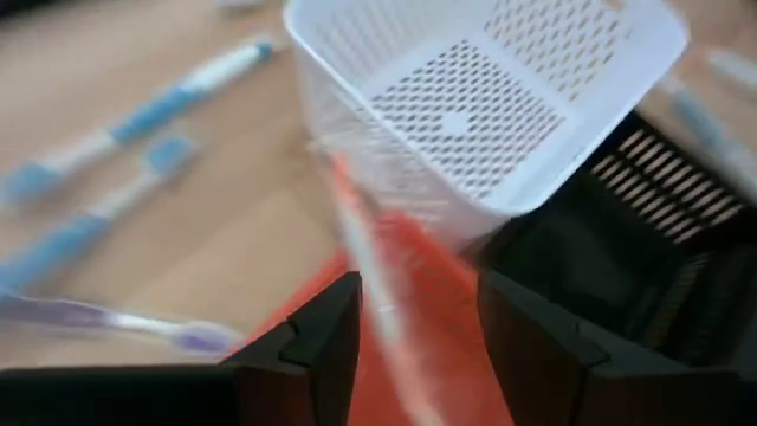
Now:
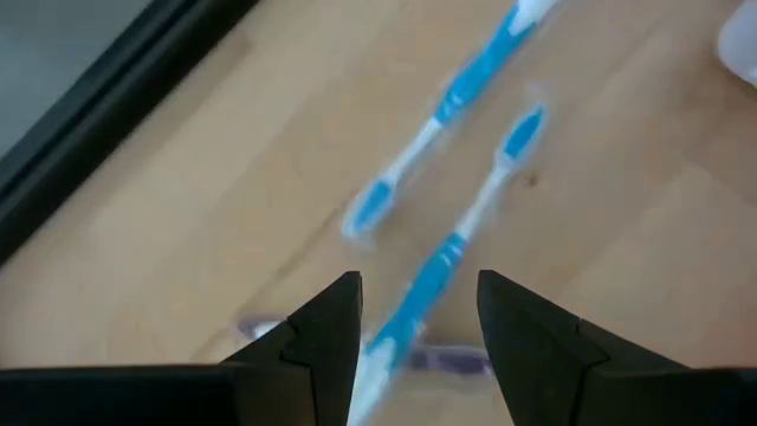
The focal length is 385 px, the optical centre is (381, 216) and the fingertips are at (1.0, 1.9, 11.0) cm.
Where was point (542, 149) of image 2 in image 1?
[183, 170]
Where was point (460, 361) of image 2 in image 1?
[49, 310]
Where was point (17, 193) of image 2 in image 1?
out of view
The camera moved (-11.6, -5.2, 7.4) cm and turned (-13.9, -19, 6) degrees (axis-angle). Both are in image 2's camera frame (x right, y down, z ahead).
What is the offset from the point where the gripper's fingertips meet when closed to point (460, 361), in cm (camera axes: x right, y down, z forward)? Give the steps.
Same point in image 1: (49, 310)
Lens distortion: small
Without the rotation = (49, 310) rotated by (13.9, 19, -6) degrees = (238, 227)
Disparity in x = 238 - 460 = -222 px
Pixels from centre = 238 - 381 = -143 px
Depth = (focal length · move right - pixels from centre · move ahead) / disparity = (385 · (-11.6) - (-143) · 7.4) / (-222) = (-4466 - (-1058.2)) / (-222) = -3407.8 / (-222) = 15.4 cm
Right of the camera = (x - centre x) · depth / focal length = (460 - 381) · 15.4 / 385 = 3.2 cm
Down from the camera = (y - centre y) · depth / focal length = (361 - 216) · 15.4 / 385 = 5.8 cm
From the fingertips = (right, down, depth) - fingertips = (3.2, 5.8, 15.4) - (1.0, 1.9, 11.0) = (2.2, 3.9, 4.4) cm
If I closed now, would that point be between the fingertips? no
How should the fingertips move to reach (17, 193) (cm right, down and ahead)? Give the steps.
Same point in image 1: out of view, so can't triangulate
Estimated depth ≈ 19.2 cm
Right of the camera ≈ -18.4 cm
Down from the camera ≈ -1.2 cm
From the fingertips = (right, down, depth) - fingertips = (-18.4, -1.2, 19.2) - (1.0, 1.9, 11.0) = (-19.4, -3.1, 8.2) cm
If I closed now, would that point be between the fingertips? no
